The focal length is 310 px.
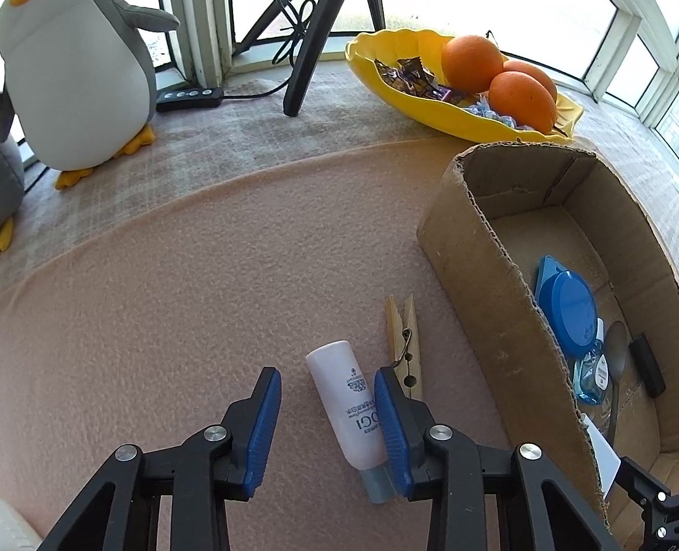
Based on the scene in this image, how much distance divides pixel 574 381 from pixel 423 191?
153 mm

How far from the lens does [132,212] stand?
169 millimetres

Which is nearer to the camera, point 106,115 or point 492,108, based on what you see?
point 106,115

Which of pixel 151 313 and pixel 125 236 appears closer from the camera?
pixel 151 313

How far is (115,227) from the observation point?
0.524ft

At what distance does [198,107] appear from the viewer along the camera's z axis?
232 mm

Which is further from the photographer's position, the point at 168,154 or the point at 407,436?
the point at 168,154

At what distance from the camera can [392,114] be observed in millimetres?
243

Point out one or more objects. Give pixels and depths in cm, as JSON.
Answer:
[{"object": "tripod leg", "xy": [304, 66], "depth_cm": 20.1}, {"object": "white bottle", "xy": [344, 403], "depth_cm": 10.9}, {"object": "box", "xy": [488, 264], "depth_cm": 10.8}, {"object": "black power strip", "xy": [190, 98], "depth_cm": 22.2}, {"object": "wooden clothespin", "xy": [404, 344], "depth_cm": 13.1}]

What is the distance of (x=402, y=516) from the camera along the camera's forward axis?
10.2cm

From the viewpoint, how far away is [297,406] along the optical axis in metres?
0.124

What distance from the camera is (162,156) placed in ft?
0.645

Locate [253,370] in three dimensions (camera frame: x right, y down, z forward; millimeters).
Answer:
(-39, 43, 130)

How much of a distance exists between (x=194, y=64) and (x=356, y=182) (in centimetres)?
21.6

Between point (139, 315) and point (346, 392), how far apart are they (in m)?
0.114

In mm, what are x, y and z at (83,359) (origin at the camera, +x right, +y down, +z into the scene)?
(-140, 43, 119)

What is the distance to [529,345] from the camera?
0.308ft
